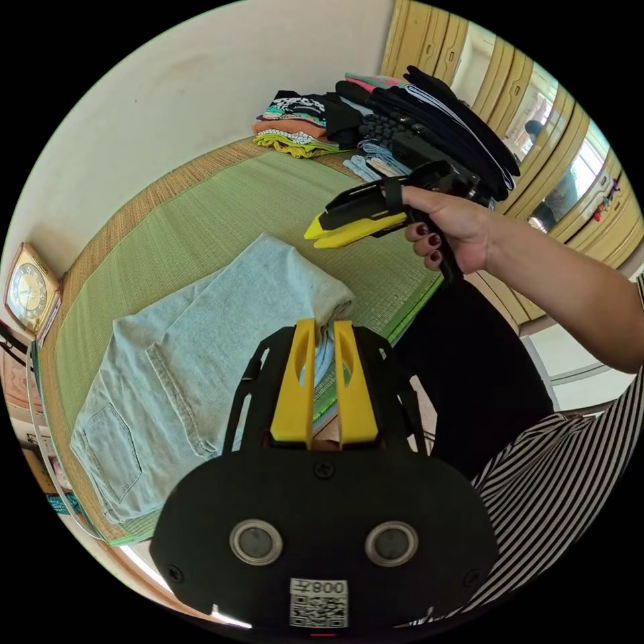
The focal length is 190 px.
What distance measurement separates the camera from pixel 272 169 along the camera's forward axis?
476 mm

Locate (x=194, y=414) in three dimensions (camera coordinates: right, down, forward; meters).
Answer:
(-0.223, 0.144, 0.249)

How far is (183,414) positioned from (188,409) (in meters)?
0.013

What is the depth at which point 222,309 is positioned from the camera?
30.2cm

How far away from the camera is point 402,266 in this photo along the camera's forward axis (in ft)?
1.177

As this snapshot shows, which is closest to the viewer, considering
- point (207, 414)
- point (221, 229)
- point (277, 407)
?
point (277, 407)

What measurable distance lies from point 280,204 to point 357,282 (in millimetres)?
304

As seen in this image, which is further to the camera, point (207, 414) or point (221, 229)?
point (221, 229)

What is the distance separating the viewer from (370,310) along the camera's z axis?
1.054 ft

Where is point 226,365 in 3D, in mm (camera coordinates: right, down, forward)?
(-164, 61, 279)

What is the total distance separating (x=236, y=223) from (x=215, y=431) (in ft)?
1.488

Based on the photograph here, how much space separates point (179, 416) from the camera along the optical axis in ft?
0.790

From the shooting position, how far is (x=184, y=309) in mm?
304

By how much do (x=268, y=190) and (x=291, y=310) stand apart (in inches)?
15.70

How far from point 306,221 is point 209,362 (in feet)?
1.195

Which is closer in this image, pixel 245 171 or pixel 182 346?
pixel 182 346

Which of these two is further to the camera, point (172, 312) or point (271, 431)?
point (172, 312)

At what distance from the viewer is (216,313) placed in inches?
11.78

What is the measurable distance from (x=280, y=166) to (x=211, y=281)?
19.13 inches

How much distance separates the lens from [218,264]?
1.158 ft

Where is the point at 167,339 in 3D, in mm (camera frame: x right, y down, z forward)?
(-301, 22, 278)

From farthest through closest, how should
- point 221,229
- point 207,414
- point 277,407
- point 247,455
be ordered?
point 221,229 → point 207,414 → point 277,407 → point 247,455

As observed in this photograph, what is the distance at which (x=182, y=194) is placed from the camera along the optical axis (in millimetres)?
425
